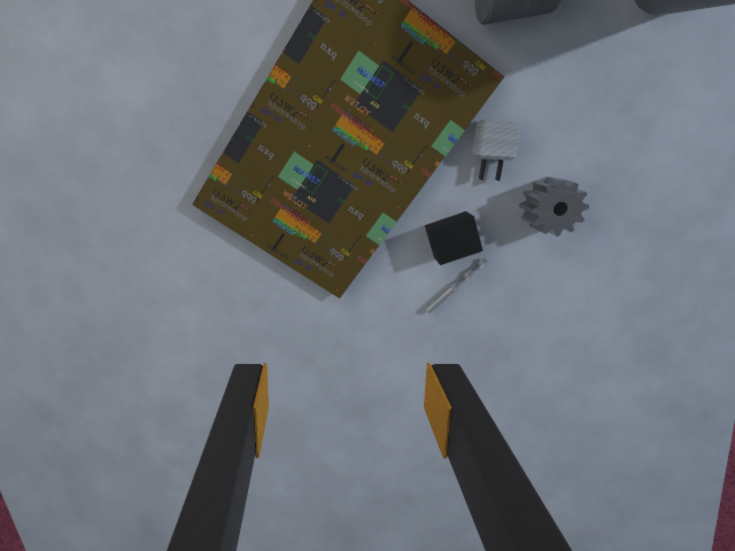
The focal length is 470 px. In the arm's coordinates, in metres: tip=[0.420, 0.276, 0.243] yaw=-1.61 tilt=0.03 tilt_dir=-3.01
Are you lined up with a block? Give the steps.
Block: at (454, 238)
Spot straight below the gripper: (328, 221)
Error right in the image: about 0.096 m
Error up in the image: about -0.011 m
Image right, in the arm's axes = (cos(yaw), sin(yaw)) = (cos(-1.61), sin(-1.61)) = (-0.039, -0.999)
Image up, in the arm's axes = (-sin(yaw), cos(yaw)) = (0.999, -0.039)
Move = error right * image right + error up * image up = 0.096 * (-0.039, -0.999) + (-0.011) * (0.999, -0.039) = (-0.015, -0.095) m
Goal = tip + move = (0.420, 0.276) + (-0.015, -0.095) = (0.405, 0.181) m
Distance to move = sqrt((-0.015)^2 + (-0.095)^2) = 0.096 m
Lined up (within 0.02 m)? 0.096 >= 0.02, so no
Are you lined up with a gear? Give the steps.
Gear: at (544, 203)
Spot straight below the gripper: (328, 221)
Error right in the image: about 0.160 m
Error up in the image: about 0.015 m
Image right, in the arm's axes = (cos(yaw), sin(yaw)) = (cos(-1.61), sin(-1.61)) = (-0.039, -0.999)
Image up, in the arm's axes = (-sin(yaw), cos(yaw)) = (0.999, -0.039)
Move = error right * image right + error up * image up = 0.160 * (-0.039, -0.999) + 0.015 * (0.999, -0.039) = (0.009, -0.160) m
Goal = tip + move = (0.420, 0.276) + (0.009, -0.160) = (0.429, 0.116) m
Distance to move = sqrt(0.009^2 + (-0.160)^2) = 0.160 m
Lined up (within 0.02 m)? 0.160 >= 0.02, so no
